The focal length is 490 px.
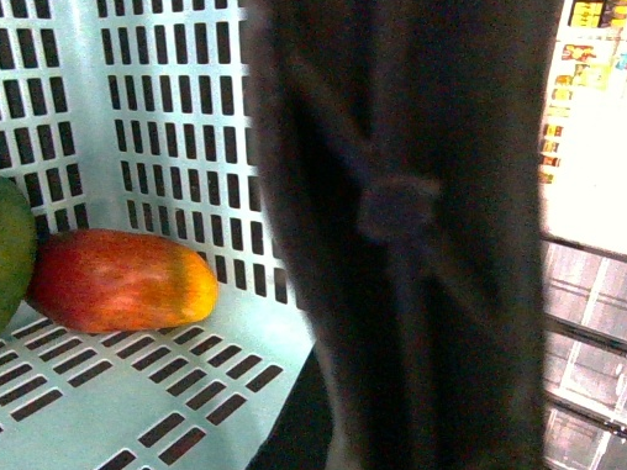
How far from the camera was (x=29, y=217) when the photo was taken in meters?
0.266

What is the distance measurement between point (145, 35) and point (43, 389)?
0.655 ft

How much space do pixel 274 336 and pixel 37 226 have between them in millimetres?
161

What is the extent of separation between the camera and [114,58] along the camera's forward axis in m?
0.288

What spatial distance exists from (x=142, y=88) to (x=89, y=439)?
0.633ft

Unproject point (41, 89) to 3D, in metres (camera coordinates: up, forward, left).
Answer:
(0.085, 0.281, 0.159)

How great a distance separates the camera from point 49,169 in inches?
11.69

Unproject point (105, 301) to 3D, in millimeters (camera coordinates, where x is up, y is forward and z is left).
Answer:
(-39, 281, 120)

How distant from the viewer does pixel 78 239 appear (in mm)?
289

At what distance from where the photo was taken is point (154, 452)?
237mm

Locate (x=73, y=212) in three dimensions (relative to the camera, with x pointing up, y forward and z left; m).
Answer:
(0.014, 0.315, 0.156)

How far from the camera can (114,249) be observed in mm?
290

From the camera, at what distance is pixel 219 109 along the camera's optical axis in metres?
0.264

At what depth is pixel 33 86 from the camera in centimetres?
27.8

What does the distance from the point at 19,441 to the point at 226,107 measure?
192 millimetres

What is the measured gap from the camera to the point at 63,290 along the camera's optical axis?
27.7 cm

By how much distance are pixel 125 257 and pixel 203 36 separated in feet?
0.438

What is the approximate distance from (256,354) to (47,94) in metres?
0.200
